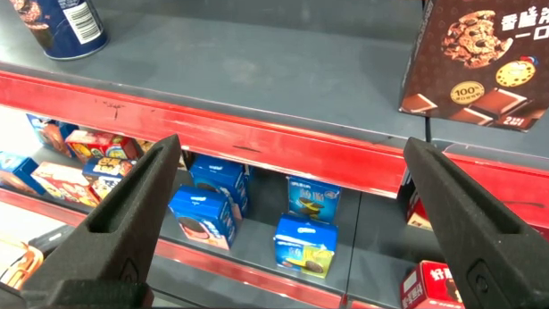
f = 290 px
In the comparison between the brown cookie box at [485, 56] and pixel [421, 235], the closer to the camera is the brown cookie box at [485, 56].
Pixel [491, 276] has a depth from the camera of 73 mm.
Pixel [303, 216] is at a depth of 597 mm.
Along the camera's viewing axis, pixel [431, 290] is 412 mm out.
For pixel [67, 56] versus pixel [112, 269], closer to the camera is pixel [112, 269].
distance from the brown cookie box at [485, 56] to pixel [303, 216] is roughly 464 mm
